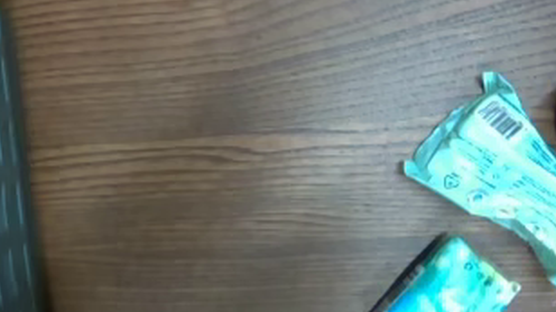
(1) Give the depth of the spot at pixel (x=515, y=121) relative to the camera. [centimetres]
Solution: 34.3 centimetres.
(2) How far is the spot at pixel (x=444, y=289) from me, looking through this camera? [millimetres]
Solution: 342 millimetres.
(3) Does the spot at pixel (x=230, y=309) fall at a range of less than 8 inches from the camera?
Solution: No.
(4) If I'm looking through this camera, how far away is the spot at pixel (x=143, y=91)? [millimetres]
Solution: 379 millimetres.
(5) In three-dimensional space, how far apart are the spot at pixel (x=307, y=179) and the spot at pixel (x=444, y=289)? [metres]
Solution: 0.105 metres.
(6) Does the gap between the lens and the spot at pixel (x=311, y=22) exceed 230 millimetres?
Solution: Yes.
